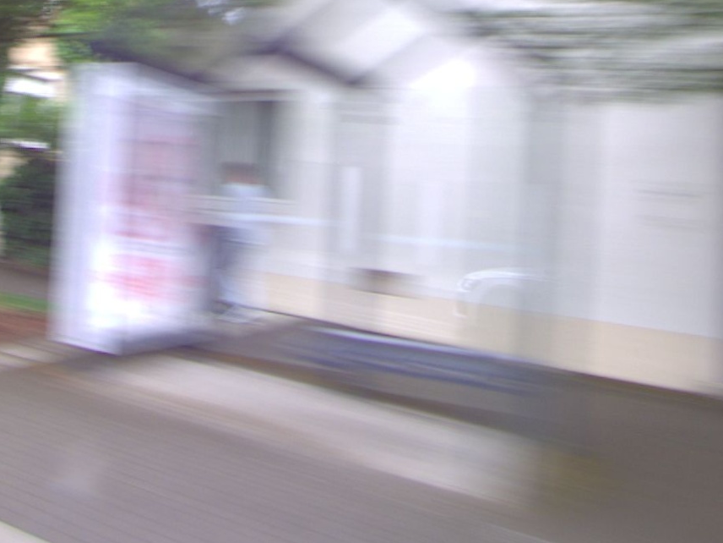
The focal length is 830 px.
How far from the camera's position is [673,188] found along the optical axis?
830 cm

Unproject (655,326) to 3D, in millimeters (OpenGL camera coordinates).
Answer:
(2702, -468, -8360)

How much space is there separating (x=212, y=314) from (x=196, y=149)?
1420 mm

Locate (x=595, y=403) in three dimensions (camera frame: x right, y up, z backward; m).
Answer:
(1.94, -1.06, -7.57)

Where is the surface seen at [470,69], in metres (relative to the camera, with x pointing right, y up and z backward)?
(1.12, 2.06, -8.98)

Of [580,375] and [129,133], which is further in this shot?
[580,375]

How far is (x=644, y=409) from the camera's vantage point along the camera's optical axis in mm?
7512

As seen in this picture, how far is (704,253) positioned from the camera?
8.19 meters

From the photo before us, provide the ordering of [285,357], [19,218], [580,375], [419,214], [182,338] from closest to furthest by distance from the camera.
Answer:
[182,338]
[285,357]
[580,375]
[419,214]
[19,218]

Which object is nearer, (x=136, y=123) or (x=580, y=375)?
(x=136, y=123)

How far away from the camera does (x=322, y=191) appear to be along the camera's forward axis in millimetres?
9668

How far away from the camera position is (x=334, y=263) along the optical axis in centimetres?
964

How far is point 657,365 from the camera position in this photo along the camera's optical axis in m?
8.36

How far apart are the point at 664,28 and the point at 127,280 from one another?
3.94 metres

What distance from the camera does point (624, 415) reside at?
7182mm

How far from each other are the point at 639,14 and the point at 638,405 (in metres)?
4.50

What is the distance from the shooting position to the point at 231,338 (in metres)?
8.24

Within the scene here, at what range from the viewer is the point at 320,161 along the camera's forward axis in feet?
31.7

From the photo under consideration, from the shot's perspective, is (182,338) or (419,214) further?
(419,214)

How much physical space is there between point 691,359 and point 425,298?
2563mm

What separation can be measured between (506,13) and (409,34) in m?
5.14

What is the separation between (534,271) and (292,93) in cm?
340

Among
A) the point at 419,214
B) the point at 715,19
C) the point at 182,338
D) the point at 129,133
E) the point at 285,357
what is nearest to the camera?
the point at 715,19
